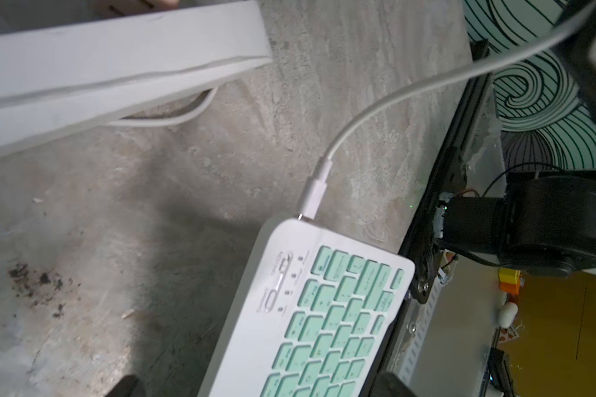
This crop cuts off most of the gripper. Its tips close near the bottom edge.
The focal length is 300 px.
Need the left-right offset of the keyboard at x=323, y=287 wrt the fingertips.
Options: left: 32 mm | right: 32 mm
right: 32 mm
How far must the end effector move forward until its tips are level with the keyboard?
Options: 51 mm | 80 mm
51 mm
